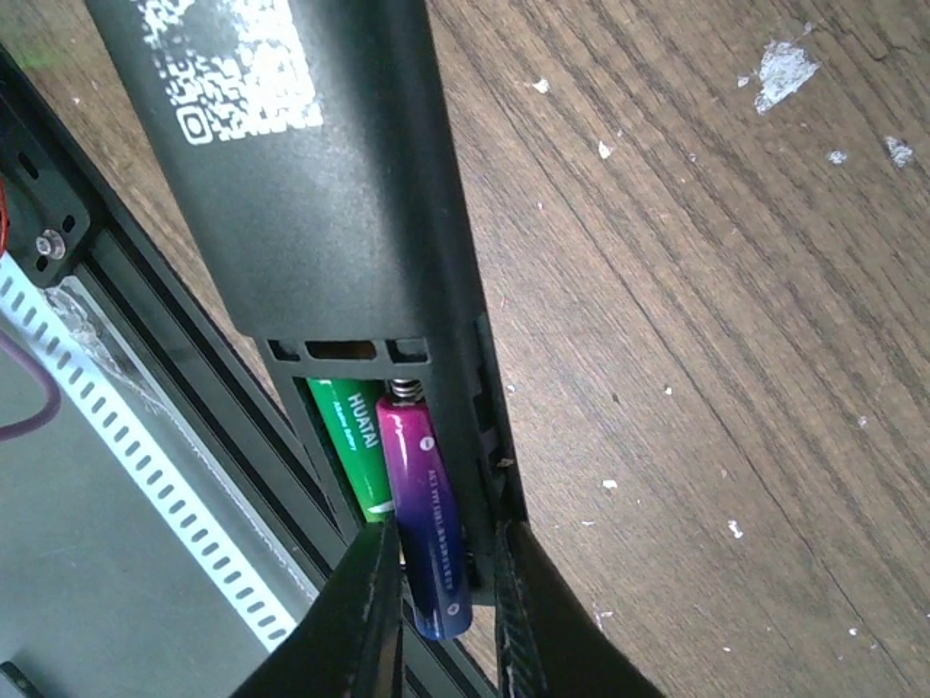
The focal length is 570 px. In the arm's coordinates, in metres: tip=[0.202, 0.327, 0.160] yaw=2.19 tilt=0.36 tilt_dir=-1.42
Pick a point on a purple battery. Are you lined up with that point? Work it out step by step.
Purple battery: pixel (419, 466)
Where the gripper would land: (471, 553)
Error right in the image ≈ -0.005 m
Error up in the image ≈ 0.021 m
Image right, in the arm's axes = (cos(yaw), sin(yaw)) = (cos(2.19), sin(2.19)) = (-0.580, 0.814)
Image up, in the arm's axes = (-sin(yaw), cos(yaw)) = (-0.814, -0.580)
Move = error right * image right + error up * image up = -0.005 * (-0.580, 0.814) + 0.021 * (-0.814, -0.580) = (-0.014, -0.016) m
New position = tip + move = (0.202, 0.327) + (-0.014, -0.016) = (0.188, 0.311) m
Distance to move = sqrt((-0.014)^2 + (-0.016)^2) = 0.021 m
Lined up (within 0.02 m)? 0.021 >= 0.02, so no
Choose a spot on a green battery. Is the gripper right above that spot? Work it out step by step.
Green battery: pixel (346, 436)
Where the gripper would land: (471, 553)
Error right in the image ≈ -0.017 m
Error up in the image ≈ 0.023 m
Image right, in the arm's axes = (cos(yaw), sin(yaw)) = (cos(2.19), sin(2.19)) = (-0.580, 0.814)
Image up, in the arm's axes = (-sin(yaw), cos(yaw)) = (-0.814, -0.580)
Move = error right * image right + error up * image up = -0.017 * (-0.580, 0.814) + 0.023 * (-0.814, -0.580) = (-0.009, -0.027) m
New position = tip + move = (0.202, 0.327) + (-0.009, -0.027) = (0.193, 0.300) m
Distance to move = sqrt((-0.009)^2 + (-0.027)^2) = 0.028 m
Lined up (within 0.02 m)? 0.028 >= 0.02, so no
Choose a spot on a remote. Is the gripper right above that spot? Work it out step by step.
Remote: pixel (305, 175)
Where the gripper would land: (471, 553)
Error right in the image ≈ -0.012 m
Error up in the image ≈ 0.061 m
Image right, in the arm's axes = (cos(yaw), sin(yaw)) = (cos(2.19), sin(2.19)) = (-0.580, 0.814)
Image up, in the arm's axes = (-sin(yaw), cos(yaw)) = (-0.814, -0.580)
Move = error right * image right + error up * image up = -0.012 * (-0.580, 0.814) + 0.061 * (-0.814, -0.580) = (-0.043, -0.045) m
New position = tip + move = (0.202, 0.327) + (-0.043, -0.045) = (0.159, 0.282) m
Distance to move = sqrt((-0.043)^2 + (-0.045)^2) = 0.062 m
Lined up (within 0.02 m)? 0.062 >= 0.02, so no
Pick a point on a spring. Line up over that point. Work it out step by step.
Spring: pixel (404, 390)
Where the gripper would land: (471, 553)
Error right in the image ≈ -0.007 m
Error up in the image ≈ 0.032 m
Image right, in the arm's axes = (cos(yaw), sin(yaw)) = (cos(2.19), sin(2.19)) = (-0.580, 0.814)
Image up, in the arm's axes = (-sin(yaw), cos(yaw)) = (-0.814, -0.580)
Move = error right * image right + error up * image up = -0.007 * (-0.580, 0.814) + 0.032 * (-0.814, -0.580) = (-0.022, -0.024) m
New position = tip + move = (0.202, 0.327) + (-0.022, -0.024) = (0.180, 0.303) m
Distance to move = sqrt((-0.022)^2 + (-0.024)^2) = 0.033 m
Lined up to begin with (within 0.02 m)? 0.033 >= 0.02, so no
